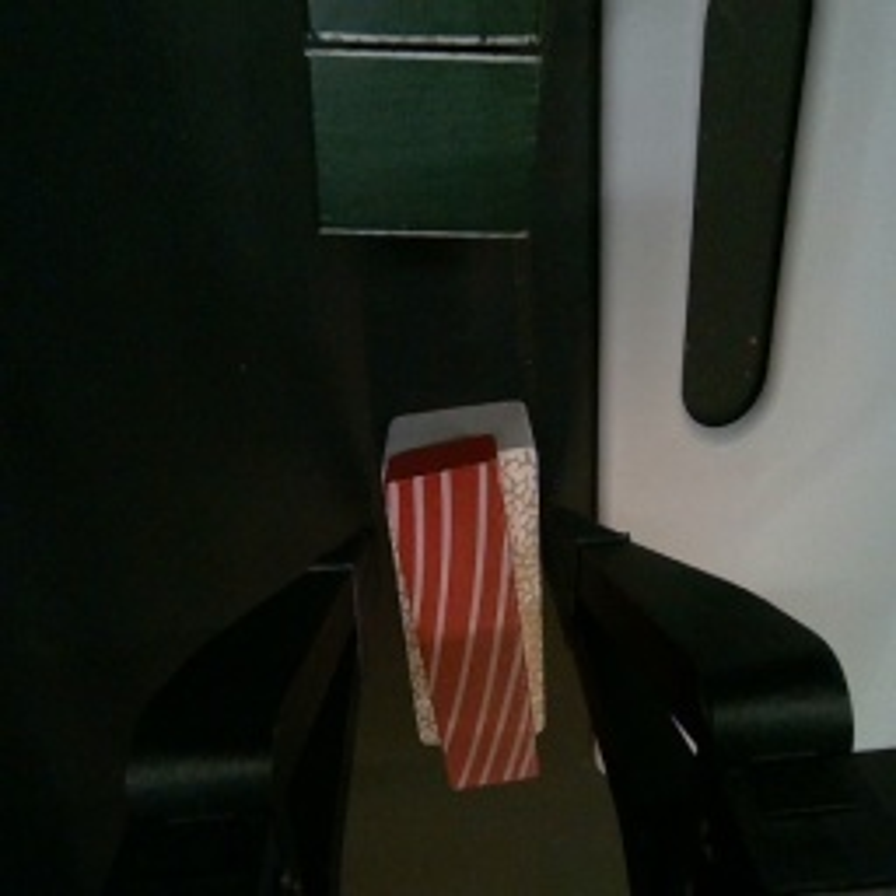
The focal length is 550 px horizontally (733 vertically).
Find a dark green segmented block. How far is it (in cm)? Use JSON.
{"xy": [407, 141], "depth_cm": 9.5}
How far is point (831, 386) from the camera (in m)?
0.133
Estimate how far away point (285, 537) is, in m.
0.155
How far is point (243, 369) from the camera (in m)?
0.138
